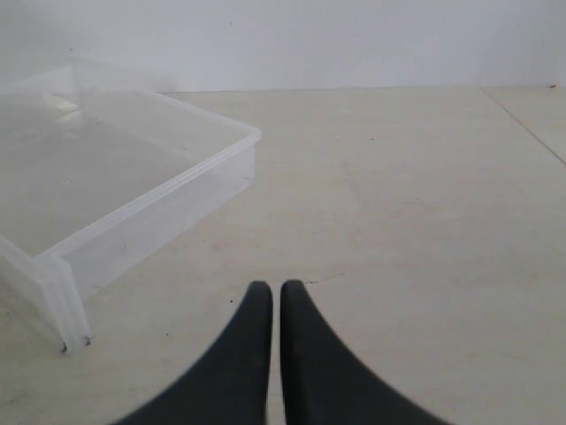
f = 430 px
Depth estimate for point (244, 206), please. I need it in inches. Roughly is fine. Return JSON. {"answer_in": 17}
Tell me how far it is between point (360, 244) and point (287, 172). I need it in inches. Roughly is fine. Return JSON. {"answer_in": 5}
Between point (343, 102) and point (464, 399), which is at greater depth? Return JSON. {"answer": "point (343, 102)"}
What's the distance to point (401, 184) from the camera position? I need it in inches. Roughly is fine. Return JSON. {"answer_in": 18}
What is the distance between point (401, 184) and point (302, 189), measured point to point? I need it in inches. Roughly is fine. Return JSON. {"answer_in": 4}
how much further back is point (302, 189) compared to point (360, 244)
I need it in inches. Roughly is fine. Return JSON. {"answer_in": 3}
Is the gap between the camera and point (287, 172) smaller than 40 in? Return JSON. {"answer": true}
